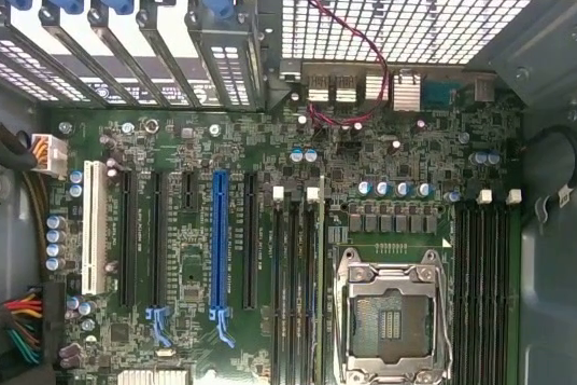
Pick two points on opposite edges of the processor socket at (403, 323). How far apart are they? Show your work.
Real span ≈ 7.6 cm
Edge pixels: (336, 322), (447, 325)
Span in pixels = √((447 - 336)² + (325 - 322)²) = 111 px
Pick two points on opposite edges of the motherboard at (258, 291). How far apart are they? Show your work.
Real span ≈ 30.4 cm
Edge pixels: (68, 301), (517, 278)
Span in pixels = √((517 - 68)² + (301 - 278)²) = 450 px
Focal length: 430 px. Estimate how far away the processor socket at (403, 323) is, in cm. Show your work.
Distance = focal length × real span / span in pixels = 430 × 7.6 / 111 = 29.4 cm
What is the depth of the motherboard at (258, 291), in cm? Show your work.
Distance = focal length × real span / span in pixels = 430 × 30.4 / 450 = 29.0 cm
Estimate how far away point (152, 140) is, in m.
0.286
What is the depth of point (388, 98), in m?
0.264
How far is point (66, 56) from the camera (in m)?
0.208
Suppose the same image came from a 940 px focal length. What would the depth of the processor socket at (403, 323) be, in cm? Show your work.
Distance = focal length × real span / span in pixels = 940 × 7.6 / 111 = 64.4 cm
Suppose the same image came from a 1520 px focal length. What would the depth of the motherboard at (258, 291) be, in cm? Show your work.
Distance = focal length × real span / span in pixels = 1520 × 30.4 / 450 = 102.7 cm
